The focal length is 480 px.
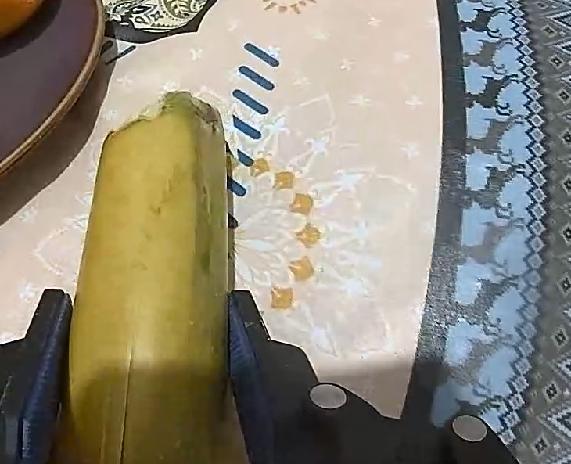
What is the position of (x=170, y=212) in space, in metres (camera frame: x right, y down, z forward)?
(-0.026, -0.004, 0.108)

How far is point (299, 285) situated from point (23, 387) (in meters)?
0.077

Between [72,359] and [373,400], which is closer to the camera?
[72,359]

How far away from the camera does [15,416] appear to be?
2.63 inches

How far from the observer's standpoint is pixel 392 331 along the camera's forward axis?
126 millimetres

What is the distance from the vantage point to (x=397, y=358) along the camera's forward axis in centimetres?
12.3

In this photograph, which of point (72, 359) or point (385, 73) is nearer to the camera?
point (72, 359)

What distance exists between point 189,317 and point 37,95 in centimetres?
9.8

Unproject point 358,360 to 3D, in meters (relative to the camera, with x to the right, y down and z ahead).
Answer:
(0.020, 0.033, 0.123)

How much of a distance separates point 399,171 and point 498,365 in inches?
2.48

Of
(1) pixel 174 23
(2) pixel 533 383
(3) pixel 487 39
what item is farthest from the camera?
(1) pixel 174 23

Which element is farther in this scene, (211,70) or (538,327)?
(211,70)

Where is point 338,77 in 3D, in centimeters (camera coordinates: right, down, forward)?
(2.0, -5.1, 15.8)

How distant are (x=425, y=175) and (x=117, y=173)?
0.088m

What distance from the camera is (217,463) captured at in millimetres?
92

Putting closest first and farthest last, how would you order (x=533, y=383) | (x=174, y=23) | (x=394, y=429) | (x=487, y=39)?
(x=394, y=429)
(x=533, y=383)
(x=487, y=39)
(x=174, y=23)

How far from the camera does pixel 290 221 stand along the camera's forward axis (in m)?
0.140

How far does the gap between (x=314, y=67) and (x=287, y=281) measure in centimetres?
7.5

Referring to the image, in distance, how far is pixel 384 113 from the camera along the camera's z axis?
0.149m

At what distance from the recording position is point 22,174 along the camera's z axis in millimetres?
137

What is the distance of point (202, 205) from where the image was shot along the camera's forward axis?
0.113 meters

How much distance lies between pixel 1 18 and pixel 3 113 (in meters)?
0.047

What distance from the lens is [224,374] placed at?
10.3 cm
